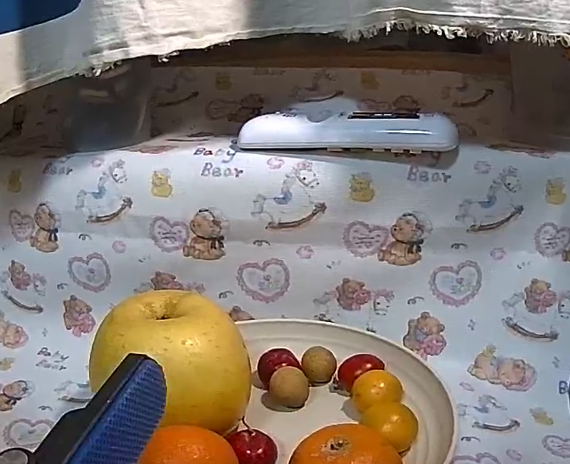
quick q: point column 222, row 371 farther from cam than point column 67, row 208? Return a boolean.
=> False
quick q: the large yellow apple seen at column 178, row 364 farther from cam than point column 28, row 183? Return a boolean.
=> False
quick q: point column 231, row 165 farther from cam than the small red fruit seen at column 254, row 454? Return a boolean.
=> True
Tell me the distance from the camera to the shallow cream plate seen at column 433, row 444. Spell it out.
=> Two hundred thirty millimetres
How much distance separates the camera from point column 64, row 211? Spell it out.
=> Three hundred thirty-seven millimetres
What's the depth of point column 223, row 375 in this frame? Spell it out.
=> Two hundred twenty-two millimetres
Range to point column 303, row 340? Spell it out.
=> Three hundred thirty-one millimetres
